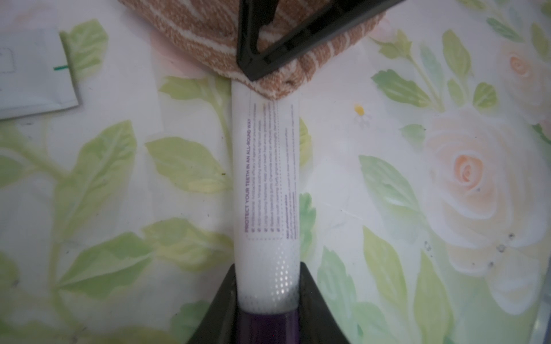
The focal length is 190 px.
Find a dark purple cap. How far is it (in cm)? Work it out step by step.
Location: (274, 328)
Edge pixels: (237, 326), (298, 326)
Span in pixels = 298 − 237 = 61 px
Physical span ≈ 2.3 cm
Distance = focal length × physical span / span in pixels = 190 × 2.3 / 61 = 7.2 cm
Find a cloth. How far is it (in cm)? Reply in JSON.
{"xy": [198, 24], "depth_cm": 12.0}
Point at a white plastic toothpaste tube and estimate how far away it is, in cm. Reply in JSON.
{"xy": [265, 119], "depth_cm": 11.0}
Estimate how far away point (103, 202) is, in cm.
9.4
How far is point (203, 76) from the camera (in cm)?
12.1
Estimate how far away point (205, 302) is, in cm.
9.1
